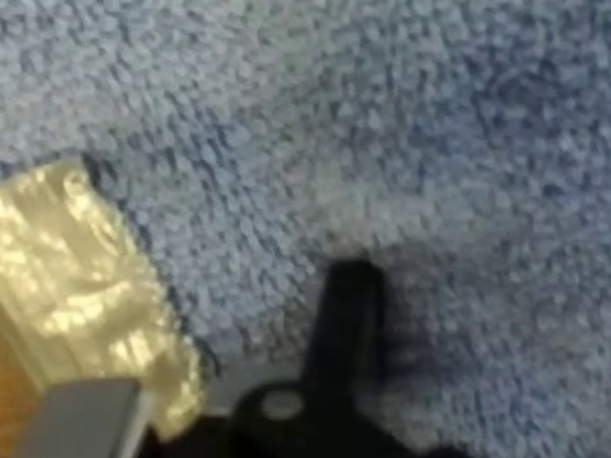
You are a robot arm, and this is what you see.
Roughly how much farther back than the surface at column 351, row 444 is the surface at column 381, row 115?
A: 1.1 centimetres
B: 2.1 centimetres
C: 4.2 centimetres
C
From where the camera sits, does the surface at column 323, row 446 lie nearer than the surface at column 367, row 170?
A: No
B: Yes
B
For this image, determine the depth of the surface at column 540, row 395.
A: 25.9 centimetres
B: 16.0 centimetres
B
In this picture, how far from the camera is the surface at column 576, row 122?
A: 26.1 centimetres
B: 14.5 centimetres
C: 46.8 centimetres
D: 84.1 centimetres
B
